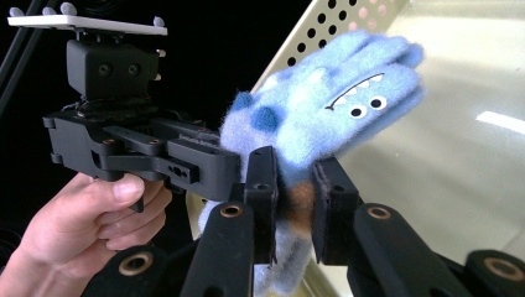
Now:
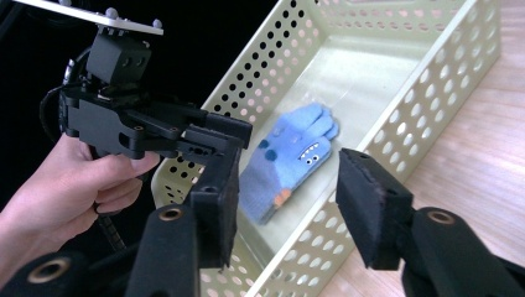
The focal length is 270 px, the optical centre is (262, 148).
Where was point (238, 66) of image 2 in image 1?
[289, 48]
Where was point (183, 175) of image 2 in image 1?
hidden
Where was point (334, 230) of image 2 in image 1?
out of view
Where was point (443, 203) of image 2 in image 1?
out of view
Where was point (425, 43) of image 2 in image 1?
out of view
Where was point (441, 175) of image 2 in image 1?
out of view
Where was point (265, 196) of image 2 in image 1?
hidden
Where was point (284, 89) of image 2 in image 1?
hidden
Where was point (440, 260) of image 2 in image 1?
on the gripper
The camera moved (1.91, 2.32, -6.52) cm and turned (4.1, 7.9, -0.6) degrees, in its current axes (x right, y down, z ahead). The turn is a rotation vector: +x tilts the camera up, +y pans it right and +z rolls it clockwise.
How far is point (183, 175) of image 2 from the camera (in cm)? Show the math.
In image 1: hidden, so can't triangulate
Estimated depth ~ 33.2 cm
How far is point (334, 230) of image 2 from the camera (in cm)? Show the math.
In image 1: out of view, so can't triangulate
Estimated depth ~ 17.9 cm
